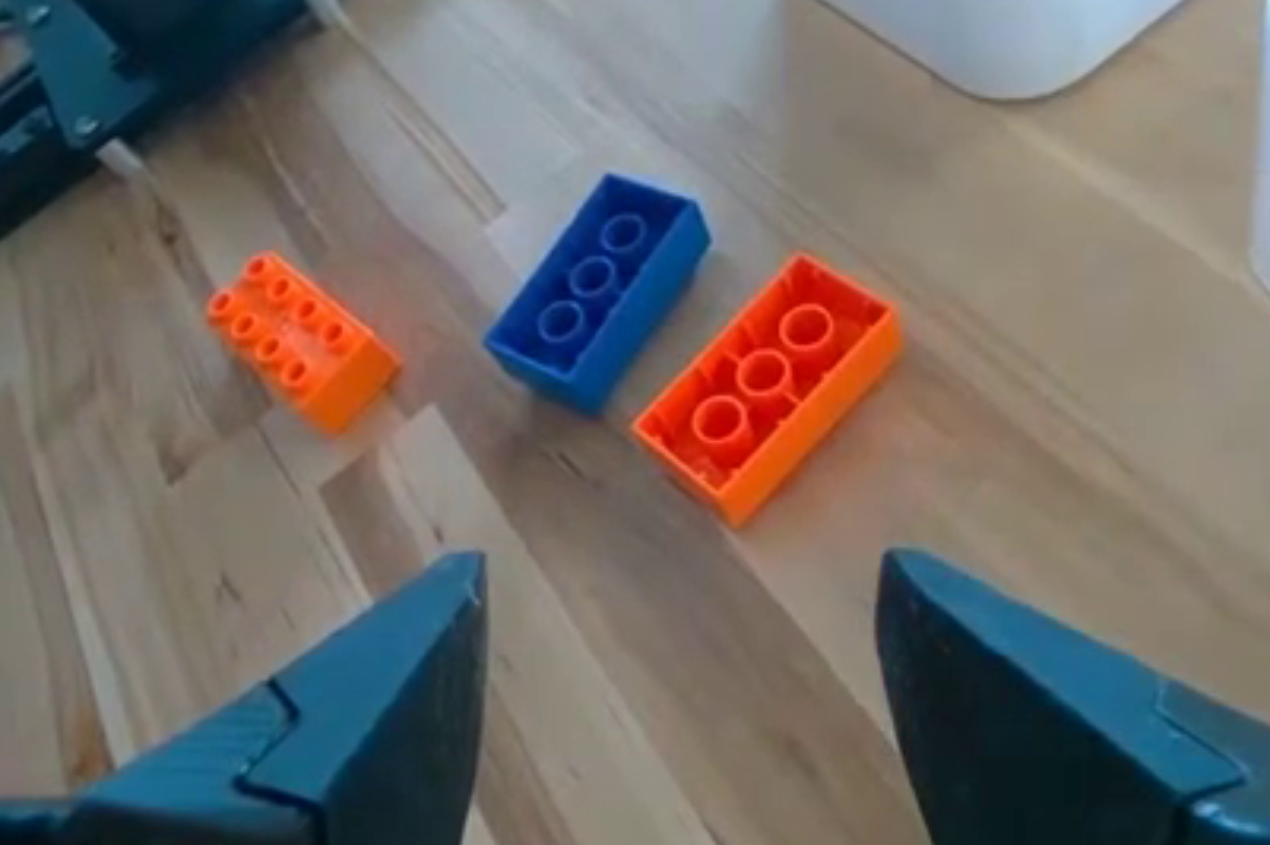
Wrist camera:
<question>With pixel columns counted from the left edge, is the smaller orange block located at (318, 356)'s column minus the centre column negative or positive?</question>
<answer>Negative</answer>
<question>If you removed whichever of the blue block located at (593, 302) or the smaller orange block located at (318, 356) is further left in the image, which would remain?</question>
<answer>The blue block</answer>
